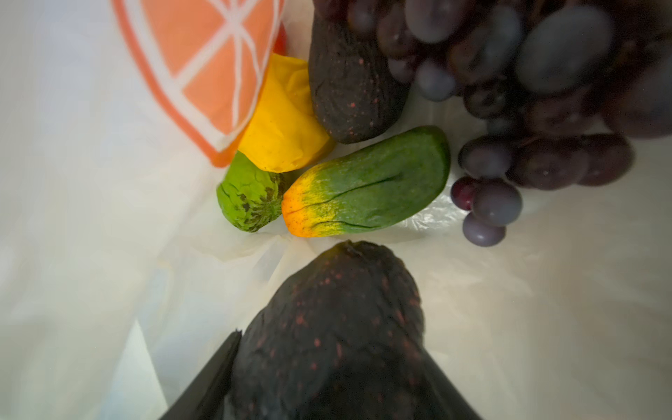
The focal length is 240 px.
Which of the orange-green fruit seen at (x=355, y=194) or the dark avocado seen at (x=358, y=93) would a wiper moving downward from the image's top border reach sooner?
the dark avocado

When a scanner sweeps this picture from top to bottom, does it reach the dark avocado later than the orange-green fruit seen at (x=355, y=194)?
no

